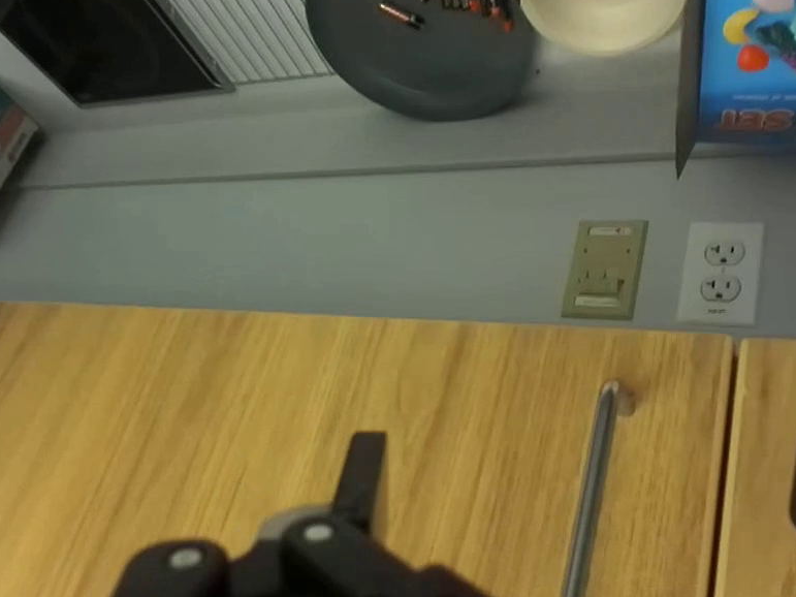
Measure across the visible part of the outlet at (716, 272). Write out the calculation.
Real span ≈ 6.7 cm
Opposite edges: (684, 269), (757, 276)
Span in the image = √((757 − 684)² + (276 − 269)²) = 73 px
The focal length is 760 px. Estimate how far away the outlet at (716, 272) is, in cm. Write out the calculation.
Depth = focal length × real span ÷ span in the image = 760 × 6.7 ÷ 73 = 69.8 cm
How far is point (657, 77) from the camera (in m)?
0.841
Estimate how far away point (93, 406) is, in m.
0.409
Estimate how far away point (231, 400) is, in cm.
37.5
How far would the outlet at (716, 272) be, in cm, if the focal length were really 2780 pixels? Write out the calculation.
Depth = focal length × real span ÷ span in the image = 2780 × 6.7 ÷ 73 = 255.2 cm
